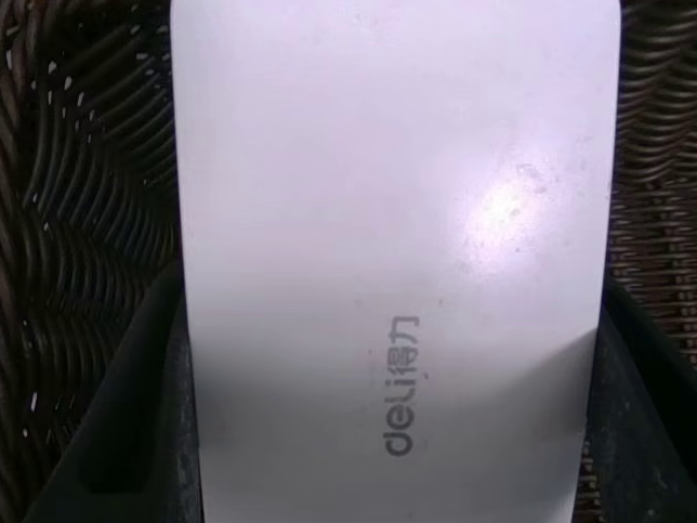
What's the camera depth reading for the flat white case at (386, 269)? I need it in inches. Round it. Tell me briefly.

It's 4 inches away.

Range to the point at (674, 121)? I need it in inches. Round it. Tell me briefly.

The depth is 9 inches.

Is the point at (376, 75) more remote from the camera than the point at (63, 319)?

No

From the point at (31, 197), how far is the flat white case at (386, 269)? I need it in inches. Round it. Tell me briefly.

They're about 3 inches apart.

